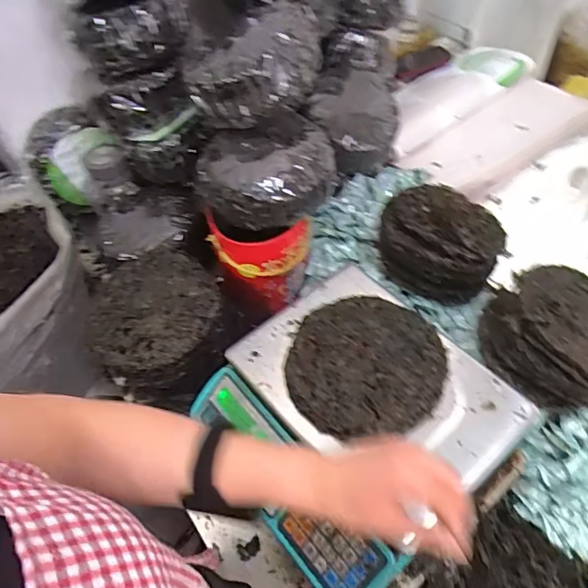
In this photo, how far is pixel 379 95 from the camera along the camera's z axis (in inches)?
35.44

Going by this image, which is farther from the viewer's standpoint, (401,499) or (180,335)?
(180,335)

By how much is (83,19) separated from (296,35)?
363 millimetres

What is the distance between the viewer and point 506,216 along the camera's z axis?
962mm

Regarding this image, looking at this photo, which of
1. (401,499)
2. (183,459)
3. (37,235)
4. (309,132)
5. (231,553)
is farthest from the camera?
(37,235)

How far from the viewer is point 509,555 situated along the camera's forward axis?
0.571 meters

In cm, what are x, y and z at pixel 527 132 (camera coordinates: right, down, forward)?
(52.9, -36.4, 106.8)

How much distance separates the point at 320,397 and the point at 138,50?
637 mm

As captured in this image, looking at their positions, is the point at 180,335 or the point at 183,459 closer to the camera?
the point at 183,459

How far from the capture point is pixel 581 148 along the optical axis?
105.1cm

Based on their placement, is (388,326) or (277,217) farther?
(277,217)

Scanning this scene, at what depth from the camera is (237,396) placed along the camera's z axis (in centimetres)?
65.4

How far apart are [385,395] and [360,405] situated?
31 mm

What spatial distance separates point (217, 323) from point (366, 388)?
10.19 inches

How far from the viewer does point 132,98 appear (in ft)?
2.796

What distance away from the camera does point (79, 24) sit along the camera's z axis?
80.0cm

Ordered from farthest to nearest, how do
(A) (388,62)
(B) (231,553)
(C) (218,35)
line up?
(A) (388,62), (C) (218,35), (B) (231,553)

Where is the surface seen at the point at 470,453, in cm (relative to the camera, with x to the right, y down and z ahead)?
(20.0, 18.1, 53.4)

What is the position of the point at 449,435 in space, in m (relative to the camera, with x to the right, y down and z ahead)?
(0.179, 0.162, 0.543)

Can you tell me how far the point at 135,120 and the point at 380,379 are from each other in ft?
2.079

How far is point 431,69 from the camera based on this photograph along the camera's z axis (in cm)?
116.5

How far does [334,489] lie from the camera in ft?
1.243

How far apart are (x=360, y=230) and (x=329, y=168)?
0.643 feet
